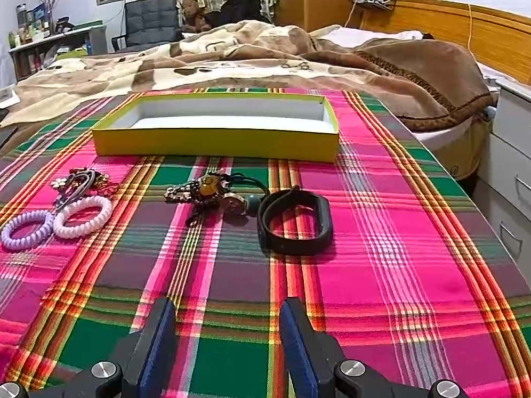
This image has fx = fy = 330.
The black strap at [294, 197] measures 53 mm across.
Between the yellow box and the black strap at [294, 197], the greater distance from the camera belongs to the yellow box.
